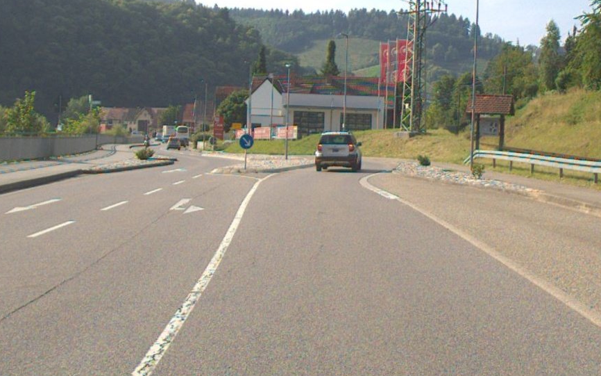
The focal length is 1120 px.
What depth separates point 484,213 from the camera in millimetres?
20554

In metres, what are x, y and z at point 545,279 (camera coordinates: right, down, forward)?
(2.57, 0.91, 11.65)

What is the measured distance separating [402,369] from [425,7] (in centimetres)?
7094

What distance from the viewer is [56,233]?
55.8 feet

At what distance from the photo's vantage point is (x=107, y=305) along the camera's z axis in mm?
10081

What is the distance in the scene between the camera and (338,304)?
1018 centimetres

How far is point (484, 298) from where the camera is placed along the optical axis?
10424mm

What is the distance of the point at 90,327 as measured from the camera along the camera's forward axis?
29.2 ft

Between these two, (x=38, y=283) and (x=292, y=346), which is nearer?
(x=292, y=346)

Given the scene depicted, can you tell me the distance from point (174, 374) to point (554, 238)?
9.84 metres

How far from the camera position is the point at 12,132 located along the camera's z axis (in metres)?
45.4

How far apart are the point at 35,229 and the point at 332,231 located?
4.53 meters

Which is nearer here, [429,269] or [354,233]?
[429,269]

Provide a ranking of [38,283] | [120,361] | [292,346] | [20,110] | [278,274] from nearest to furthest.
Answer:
[120,361] < [292,346] < [38,283] < [278,274] < [20,110]

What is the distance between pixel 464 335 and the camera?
28.4 feet

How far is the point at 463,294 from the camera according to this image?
10.8 metres

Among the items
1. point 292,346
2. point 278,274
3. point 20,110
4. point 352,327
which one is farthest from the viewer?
point 20,110

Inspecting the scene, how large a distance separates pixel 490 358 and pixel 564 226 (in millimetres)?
10627

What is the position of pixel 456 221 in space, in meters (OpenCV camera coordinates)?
(2.61, 0.53, 18.69)

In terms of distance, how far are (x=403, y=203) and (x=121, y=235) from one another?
8733 millimetres

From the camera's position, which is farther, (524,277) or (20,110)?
(20,110)

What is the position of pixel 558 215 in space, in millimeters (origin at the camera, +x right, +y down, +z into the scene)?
(4730, 490, 20339)

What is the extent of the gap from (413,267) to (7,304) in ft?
15.5
